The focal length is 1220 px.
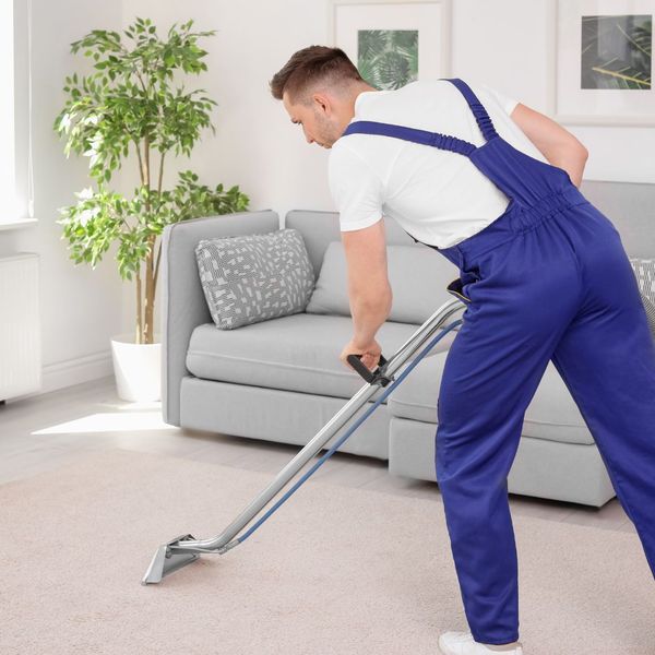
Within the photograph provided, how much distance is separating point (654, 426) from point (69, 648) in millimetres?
1310

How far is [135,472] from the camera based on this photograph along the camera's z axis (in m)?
3.90

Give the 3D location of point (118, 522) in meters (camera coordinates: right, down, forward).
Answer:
(-0.59, 0.55, 3.42)

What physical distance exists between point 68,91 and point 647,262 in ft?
7.96

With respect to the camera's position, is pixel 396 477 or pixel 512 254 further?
pixel 396 477

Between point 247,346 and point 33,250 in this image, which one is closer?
point 247,346

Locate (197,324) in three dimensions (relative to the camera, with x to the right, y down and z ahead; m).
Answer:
(-0.47, -0.01, 4.39)

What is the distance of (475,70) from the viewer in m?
4.61

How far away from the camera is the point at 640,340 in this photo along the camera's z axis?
2.40 m

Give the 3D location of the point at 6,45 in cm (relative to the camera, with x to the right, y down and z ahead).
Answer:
(-126, -110, 477)

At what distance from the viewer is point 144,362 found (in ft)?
16.0

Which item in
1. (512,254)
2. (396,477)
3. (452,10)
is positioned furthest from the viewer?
(452,10)

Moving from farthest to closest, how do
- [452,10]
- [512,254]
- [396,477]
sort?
[452,10] → [396,477] → [512,254]

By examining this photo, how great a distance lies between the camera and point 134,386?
192 inches

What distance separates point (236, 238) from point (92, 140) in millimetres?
800

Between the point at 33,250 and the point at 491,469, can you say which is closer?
the point at 491,469

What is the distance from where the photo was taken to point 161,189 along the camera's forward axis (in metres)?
5.13

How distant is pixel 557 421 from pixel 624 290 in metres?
1.14

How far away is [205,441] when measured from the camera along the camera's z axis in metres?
4.33

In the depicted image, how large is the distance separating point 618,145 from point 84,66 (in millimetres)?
2268

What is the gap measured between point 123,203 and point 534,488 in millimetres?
2103

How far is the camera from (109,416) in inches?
185

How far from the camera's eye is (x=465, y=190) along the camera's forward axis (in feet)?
7.73
